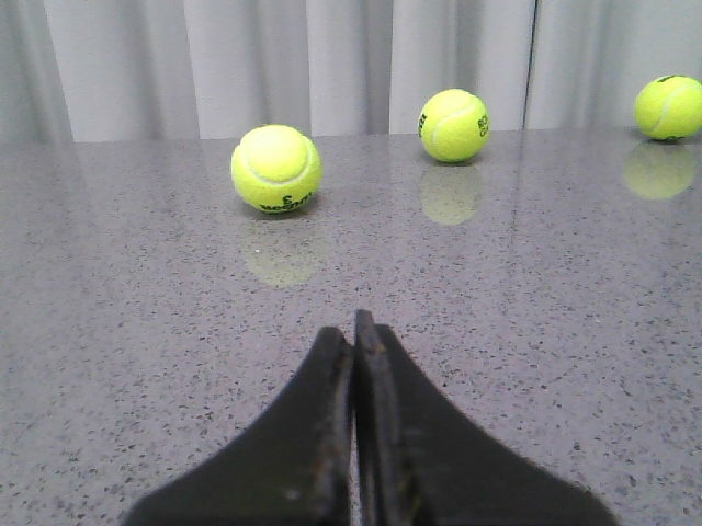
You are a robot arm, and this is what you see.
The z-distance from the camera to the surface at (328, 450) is 6.8 cm.
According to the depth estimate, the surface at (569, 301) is 28.3 cm from the camera.
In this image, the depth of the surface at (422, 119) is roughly 51.0 cm.
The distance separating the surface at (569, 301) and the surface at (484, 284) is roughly 4.5 cm.
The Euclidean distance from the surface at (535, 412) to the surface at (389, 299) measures 10.2 cm.
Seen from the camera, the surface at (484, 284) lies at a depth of 30.4 cm.
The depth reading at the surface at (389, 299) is 29.4 cm.
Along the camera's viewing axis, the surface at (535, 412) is 21.3 cm out.
